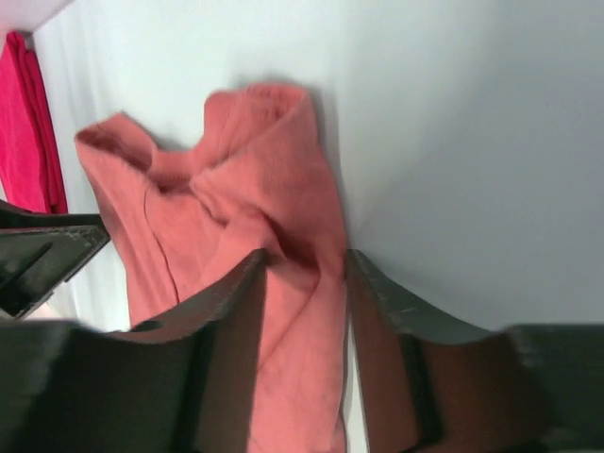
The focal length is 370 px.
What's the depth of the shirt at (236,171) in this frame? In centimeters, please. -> 17.1 cm.
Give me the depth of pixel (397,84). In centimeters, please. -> 13.4 cm.
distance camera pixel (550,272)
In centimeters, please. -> 11.1 cm.
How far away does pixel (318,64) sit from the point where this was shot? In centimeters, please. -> 15.7 cm.
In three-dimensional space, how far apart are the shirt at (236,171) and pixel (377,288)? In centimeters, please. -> 8.9 cm.
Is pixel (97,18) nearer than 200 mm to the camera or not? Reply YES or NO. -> NO.
